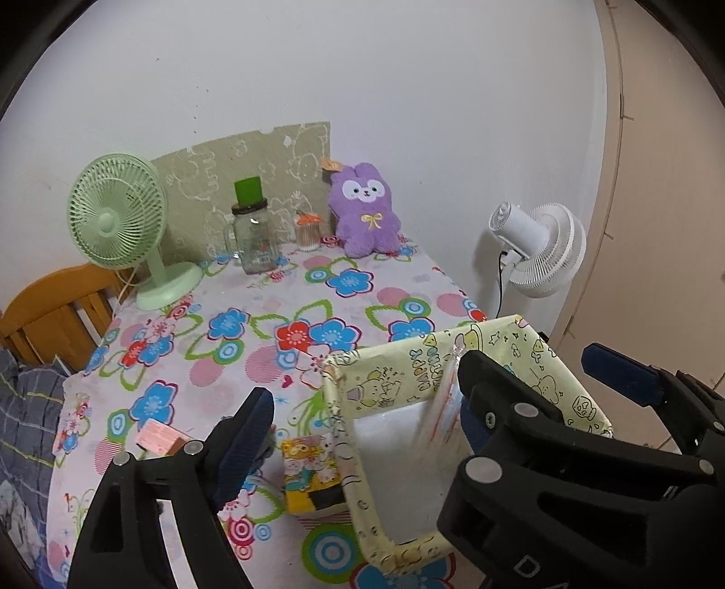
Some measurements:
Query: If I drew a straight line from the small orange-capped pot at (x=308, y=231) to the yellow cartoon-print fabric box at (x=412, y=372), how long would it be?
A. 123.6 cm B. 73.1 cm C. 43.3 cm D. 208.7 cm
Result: C
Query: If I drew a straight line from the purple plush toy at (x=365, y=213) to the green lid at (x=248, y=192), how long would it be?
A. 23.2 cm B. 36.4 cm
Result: A
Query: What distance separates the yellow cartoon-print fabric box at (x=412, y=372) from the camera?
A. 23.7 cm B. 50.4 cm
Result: A
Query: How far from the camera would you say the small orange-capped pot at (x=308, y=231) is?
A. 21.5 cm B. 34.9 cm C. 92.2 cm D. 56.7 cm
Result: D
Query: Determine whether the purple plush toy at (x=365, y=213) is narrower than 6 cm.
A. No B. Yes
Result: A
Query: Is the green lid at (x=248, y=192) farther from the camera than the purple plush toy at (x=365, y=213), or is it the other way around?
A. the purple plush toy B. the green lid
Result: A
